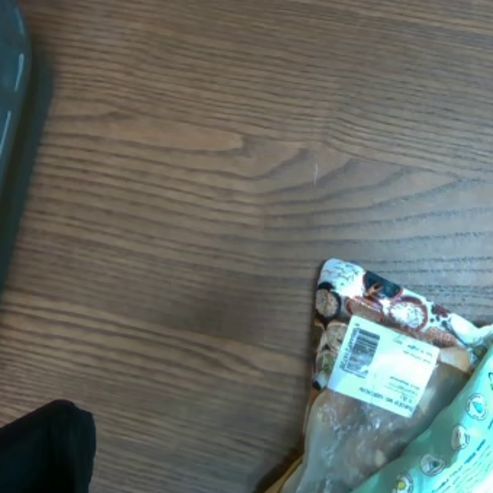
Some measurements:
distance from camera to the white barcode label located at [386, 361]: 0.240 m
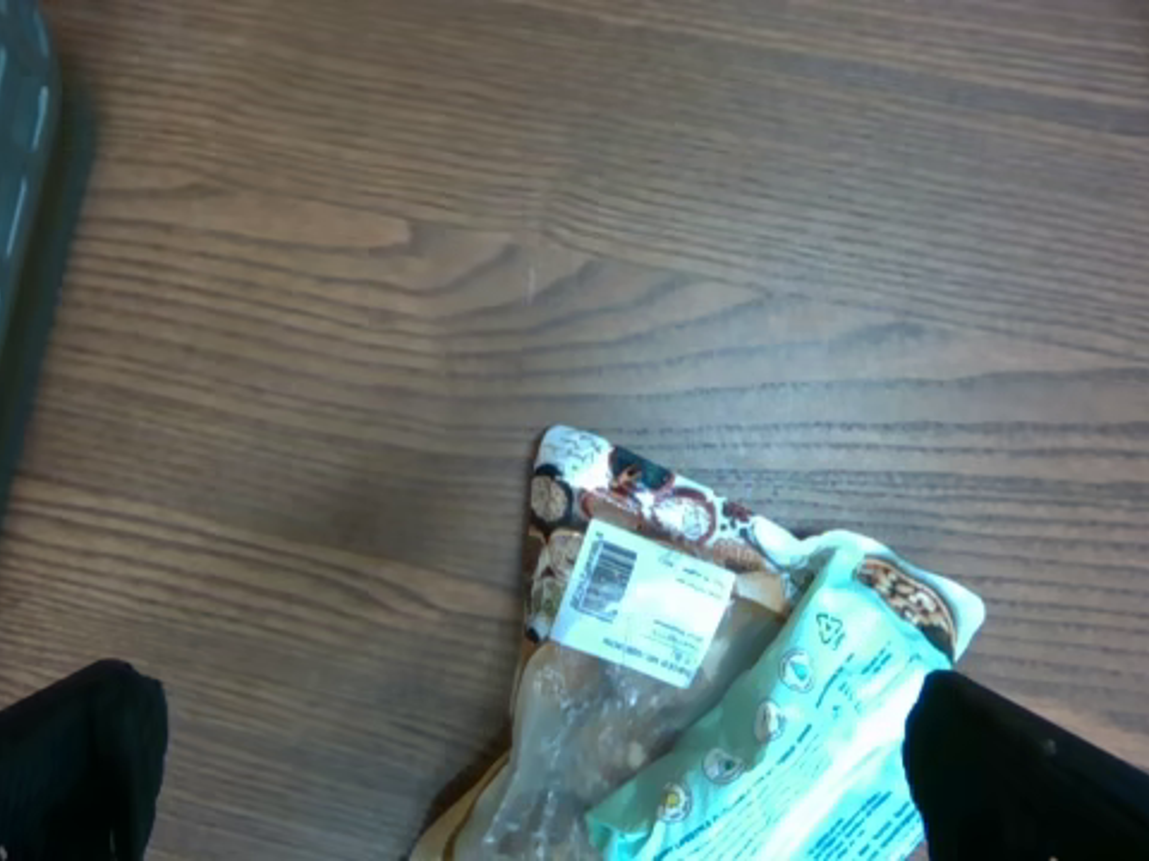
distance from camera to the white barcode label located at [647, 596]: 0.239 m
